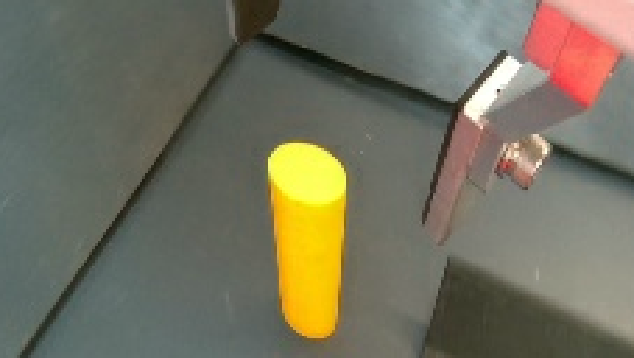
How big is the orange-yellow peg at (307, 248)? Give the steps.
Physical size ≈ 9.8 cm
Edge pixels: (307, 144), (307, 337)
Apparent size = 337 − 144 = 193 px
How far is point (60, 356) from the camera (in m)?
0.254
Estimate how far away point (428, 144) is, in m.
0.328
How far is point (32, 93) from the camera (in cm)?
26.3
